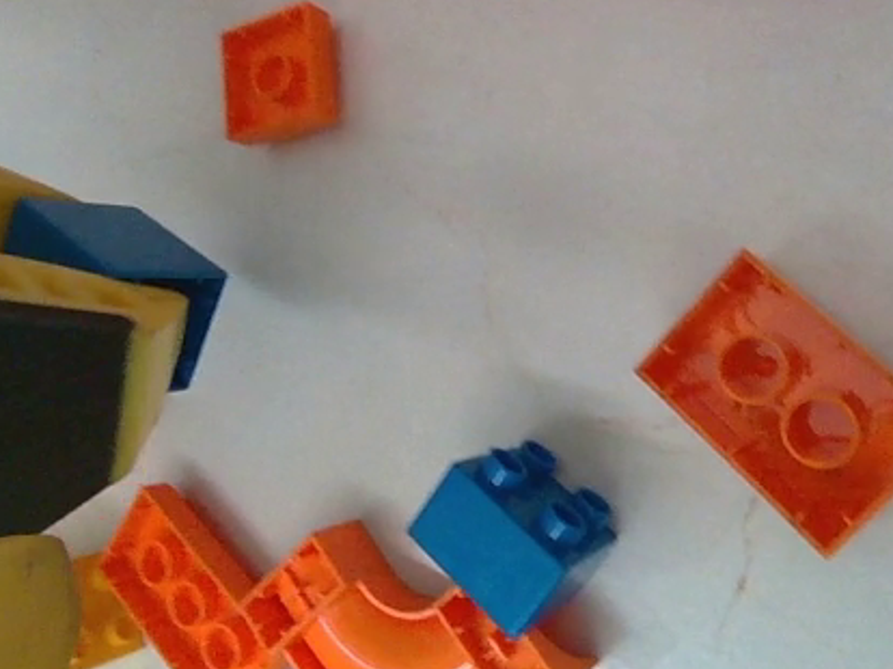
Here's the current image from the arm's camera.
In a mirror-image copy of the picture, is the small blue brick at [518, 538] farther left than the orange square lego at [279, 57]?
Yes.
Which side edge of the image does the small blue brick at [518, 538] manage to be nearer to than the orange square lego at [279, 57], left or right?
Right.
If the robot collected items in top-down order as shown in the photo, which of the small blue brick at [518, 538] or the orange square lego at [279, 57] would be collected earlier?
The orange square lego.
